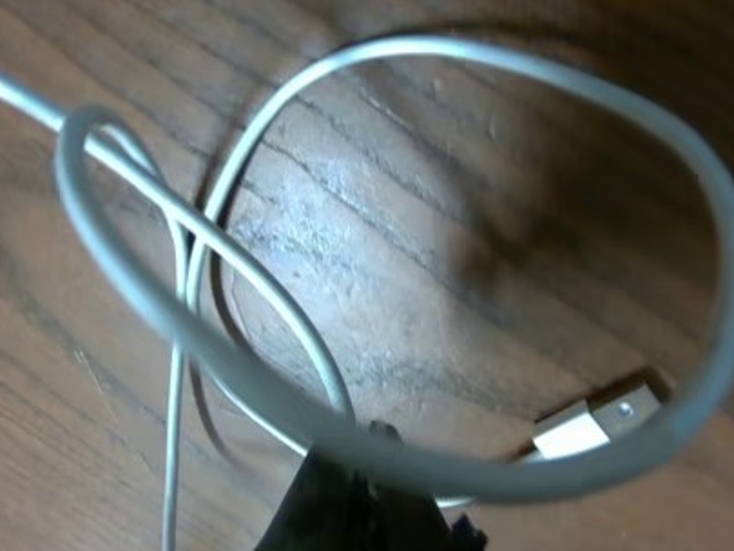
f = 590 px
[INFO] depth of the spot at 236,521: 7 in
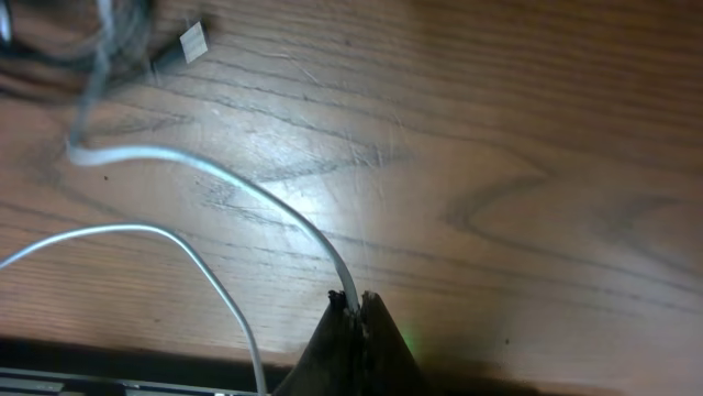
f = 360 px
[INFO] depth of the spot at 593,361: 11 in
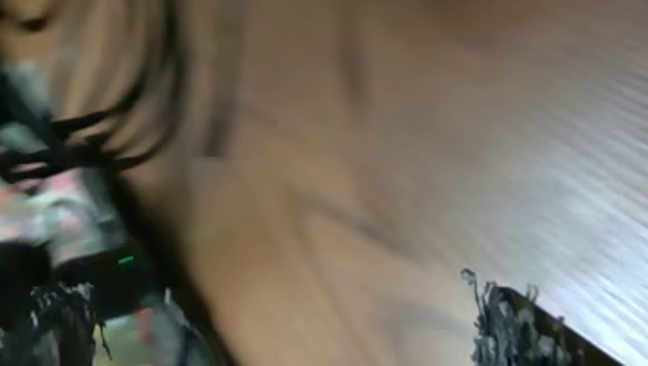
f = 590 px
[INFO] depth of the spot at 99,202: 23 in
